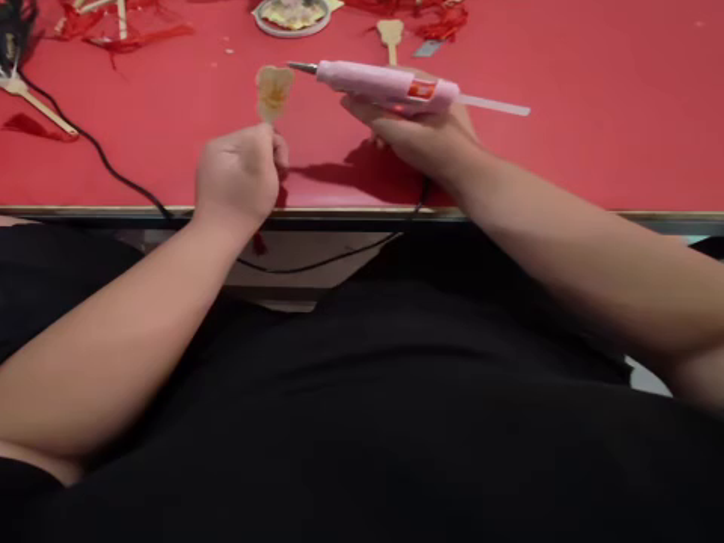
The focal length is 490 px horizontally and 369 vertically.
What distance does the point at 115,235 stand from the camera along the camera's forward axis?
1.525 ft

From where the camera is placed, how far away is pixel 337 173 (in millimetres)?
453

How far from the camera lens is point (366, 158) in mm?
458

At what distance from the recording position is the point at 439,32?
1.747ft

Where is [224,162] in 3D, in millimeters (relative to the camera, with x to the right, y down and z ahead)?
(-103, -108, 348)

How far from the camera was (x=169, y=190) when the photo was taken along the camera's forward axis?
434 millimetres

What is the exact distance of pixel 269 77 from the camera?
0.340 metres

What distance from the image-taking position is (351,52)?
51.2 centimetres

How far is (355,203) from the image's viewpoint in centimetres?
44.5

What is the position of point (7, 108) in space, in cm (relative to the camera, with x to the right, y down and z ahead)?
(-37.6, -22.7, 44.5)

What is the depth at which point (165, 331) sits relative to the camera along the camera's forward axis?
33.8 centimetres

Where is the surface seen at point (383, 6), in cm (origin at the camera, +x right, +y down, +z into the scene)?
(2.5, -40.6, 53.8)
